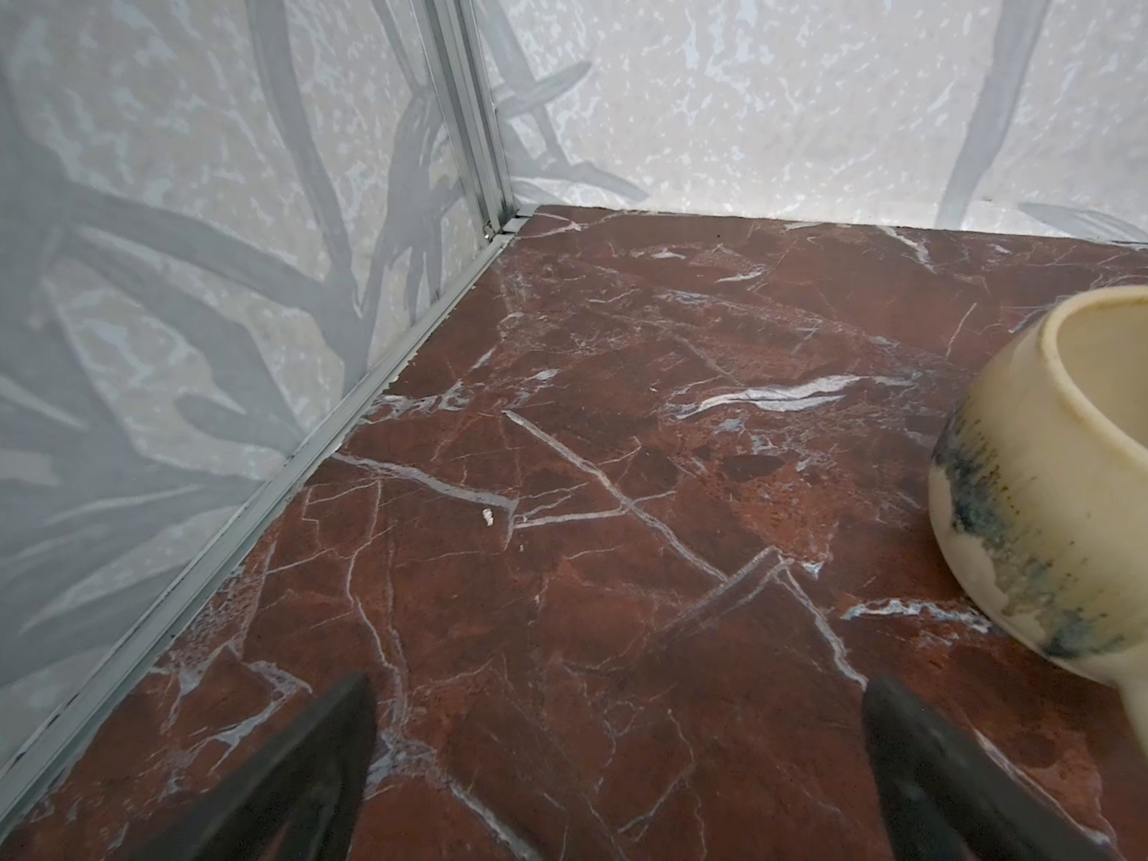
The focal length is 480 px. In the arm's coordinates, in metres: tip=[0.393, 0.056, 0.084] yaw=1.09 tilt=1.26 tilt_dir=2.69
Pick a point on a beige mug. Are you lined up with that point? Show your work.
Beige mug: at (1131, 478)
Where the gripper would land if lowered vertically: (638, 797)
Error right in the picture ≈ 0.117 m
Error up in the picture ≈ 0.038 m
Picture right, in the arm's axes = (cos(yaw), sin(yaw)) = (cos(1.09), sin(1.09)) = (0.462, 0.887)
Picture up, in the arm's axes = (-sin(yaw), cos(yaw)) = (-0.887, 0.462)
Move = error right × picture right + error up × picture up = 0.117 × (0.462, 0.887) + 0.038 × (-0.887, 0.462) = (0.020, 0.121) m
Target = tip + move = (0.393, 0.056) + (0.020, 0.121) = (0.413, 0.177) m
Length of the move = √(0.020² + 0.121²) = 0.123 m
Lined up (within 0.02 m)? 0.123 ≥ 0.02, so no
